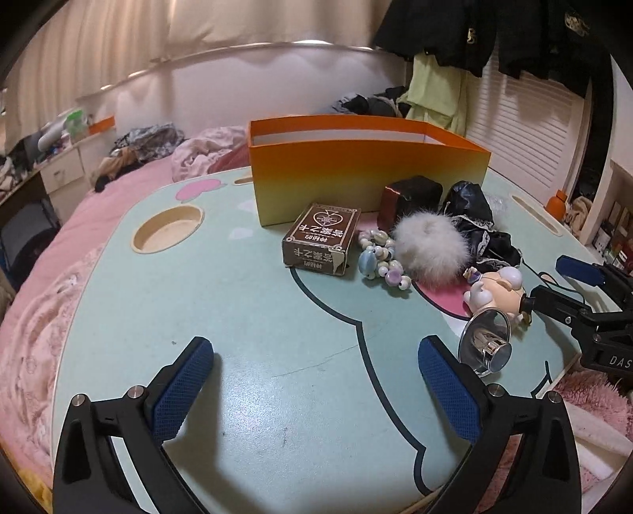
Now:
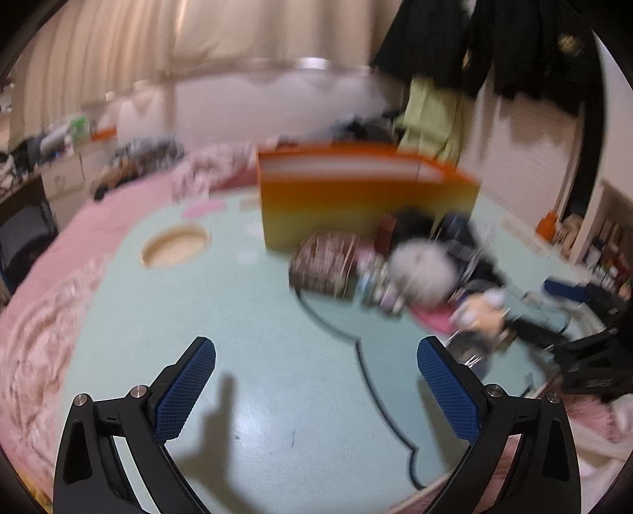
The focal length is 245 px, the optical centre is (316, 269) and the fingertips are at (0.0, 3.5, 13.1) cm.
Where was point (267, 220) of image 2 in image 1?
[260, 193]
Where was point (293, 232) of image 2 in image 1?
[288, 205]
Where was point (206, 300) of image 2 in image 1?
[196, 283]
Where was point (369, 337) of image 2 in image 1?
[371, 320]
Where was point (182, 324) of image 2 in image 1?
[175, 309]
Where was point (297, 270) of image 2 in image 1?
[292, 248]
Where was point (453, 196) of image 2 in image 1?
[462, 166]
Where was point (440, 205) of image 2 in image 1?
[448, 175]
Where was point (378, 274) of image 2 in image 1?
[381, 250]
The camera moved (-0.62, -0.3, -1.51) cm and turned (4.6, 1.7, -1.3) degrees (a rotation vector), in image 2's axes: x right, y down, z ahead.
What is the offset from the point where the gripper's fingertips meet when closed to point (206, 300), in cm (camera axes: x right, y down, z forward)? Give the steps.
Match in image 1: (196, 283)
Lens distortion: too large to triangulate
Estimated depth ≈ 16.1 cm
Right of the camera ≈ -7.8 cm
Down from the camera ≈ 2.2 cm
Offset = (right, down, depth) - fingertips = (-7.8, 2.2, 16.1) - (0.0, 3.5, 13.1) = (-7.8, -1.3, 3.0) cm
Would closing now pinch that exact spot? no
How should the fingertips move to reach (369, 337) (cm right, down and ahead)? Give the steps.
Match in image 1: (371, 320)
Lens distortion: small
Without the rotation = (371, 320) rotated by (-4.6, -1.7, 1.3) degrees = (363, 342)
Parallax in x = 363 - 369 = -6 px, too small to triangulate
Estimated depth ≈ 14.2 cm
Right of the camera ≈ 3.2 cm
Down from the camera ≈ 4.2 cm
Offset = (right, down, depth) - fingertips = (3.2, 4.2, 14.2) - (0.0, 3.5, 13.1) = (3.2, 0.7, 1.1) cm
Would closing now pinch that exact spot? maybe
